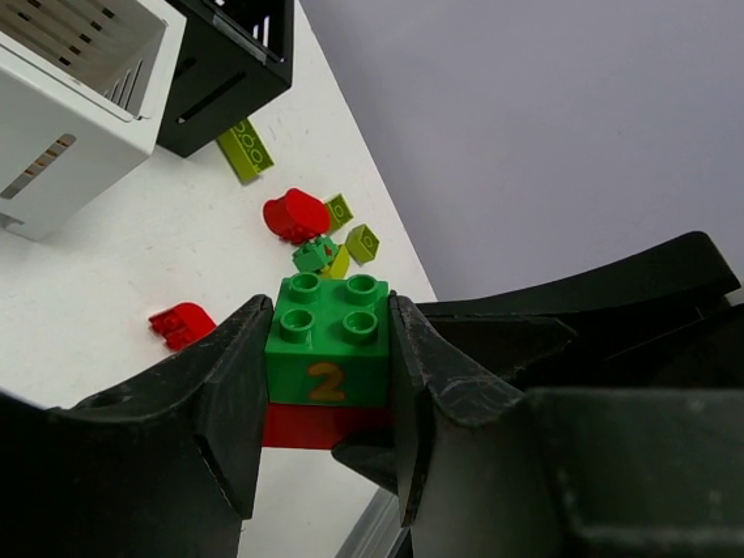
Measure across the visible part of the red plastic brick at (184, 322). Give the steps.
Physical size: about 3.6 cm
Endpoints: (162, 335), (204, 312)
Apparent size = sqrt((204 - 162)^2 + (335 - 312)^2) = 48 px
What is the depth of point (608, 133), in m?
0.621
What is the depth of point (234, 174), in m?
0.485
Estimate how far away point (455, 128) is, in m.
0.703
